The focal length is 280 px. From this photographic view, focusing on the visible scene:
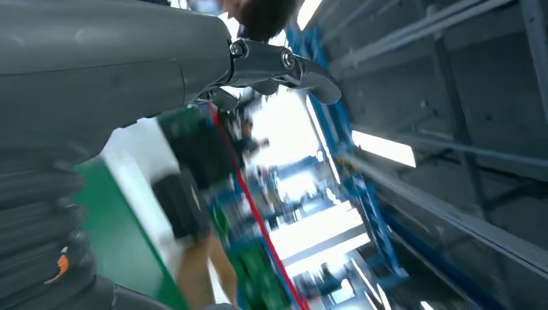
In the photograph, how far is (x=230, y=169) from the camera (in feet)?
7.768
